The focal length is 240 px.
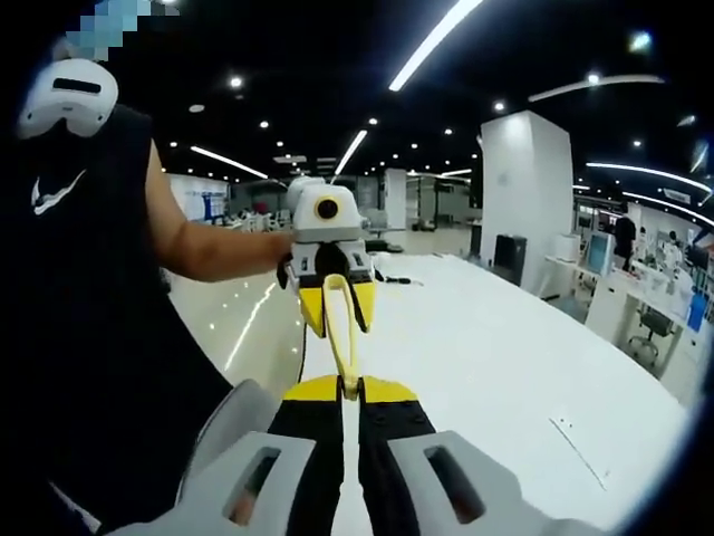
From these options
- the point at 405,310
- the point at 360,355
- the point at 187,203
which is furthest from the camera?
the point at 187,203

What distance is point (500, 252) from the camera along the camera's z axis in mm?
2496

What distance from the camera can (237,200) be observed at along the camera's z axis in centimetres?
577.5

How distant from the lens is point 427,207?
18.150 feet

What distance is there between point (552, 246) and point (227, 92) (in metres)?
4.60

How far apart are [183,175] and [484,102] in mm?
6682

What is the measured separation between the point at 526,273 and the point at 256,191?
6233 mm

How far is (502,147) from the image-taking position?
234.8cm

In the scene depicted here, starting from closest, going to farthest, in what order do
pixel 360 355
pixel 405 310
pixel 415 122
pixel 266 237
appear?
pixel 266 237 < pixel 360 355 < pixel 405 310 < pixel 415 122

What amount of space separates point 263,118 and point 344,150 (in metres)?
2.32

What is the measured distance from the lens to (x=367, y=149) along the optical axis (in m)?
5.08

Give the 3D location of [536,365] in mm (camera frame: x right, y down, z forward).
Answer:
(573, 292, 533)

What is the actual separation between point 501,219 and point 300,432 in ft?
10.88

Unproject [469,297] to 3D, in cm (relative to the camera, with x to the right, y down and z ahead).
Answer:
(56.9, 12.2, 106.3)

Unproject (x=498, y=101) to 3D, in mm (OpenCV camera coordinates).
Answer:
(1838, -2188, 1966)

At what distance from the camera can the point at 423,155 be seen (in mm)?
5183

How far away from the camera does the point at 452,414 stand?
436 mm

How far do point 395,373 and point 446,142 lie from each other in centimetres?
508.8

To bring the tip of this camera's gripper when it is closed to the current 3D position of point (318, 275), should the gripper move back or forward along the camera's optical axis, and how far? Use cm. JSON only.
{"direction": "forward", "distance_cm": 9.9}

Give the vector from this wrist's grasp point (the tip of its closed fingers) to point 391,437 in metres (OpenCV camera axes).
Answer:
(0.001, -0.002, -0.066)

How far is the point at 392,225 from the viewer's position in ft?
18.78

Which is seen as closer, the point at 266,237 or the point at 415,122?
the point at 266,237

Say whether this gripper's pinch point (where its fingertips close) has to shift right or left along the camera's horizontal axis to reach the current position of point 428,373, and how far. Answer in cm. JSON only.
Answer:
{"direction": "right", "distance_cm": 19.6}

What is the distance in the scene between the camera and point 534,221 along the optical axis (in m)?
2.09

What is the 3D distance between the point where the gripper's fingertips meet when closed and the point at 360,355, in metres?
0.58

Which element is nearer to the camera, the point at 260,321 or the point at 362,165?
the point at 260,321

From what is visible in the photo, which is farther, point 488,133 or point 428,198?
point 428,198
